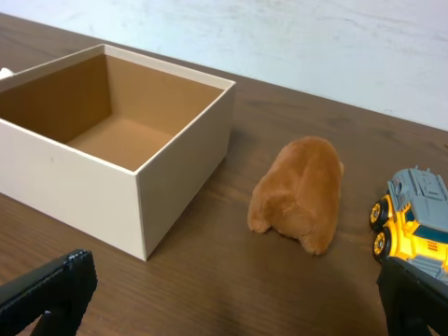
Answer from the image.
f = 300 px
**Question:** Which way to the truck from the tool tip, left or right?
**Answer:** Right for the truck.

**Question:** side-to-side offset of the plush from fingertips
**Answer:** Close to 2.0 inches to the right.

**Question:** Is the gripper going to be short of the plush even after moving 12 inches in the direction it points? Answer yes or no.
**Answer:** no

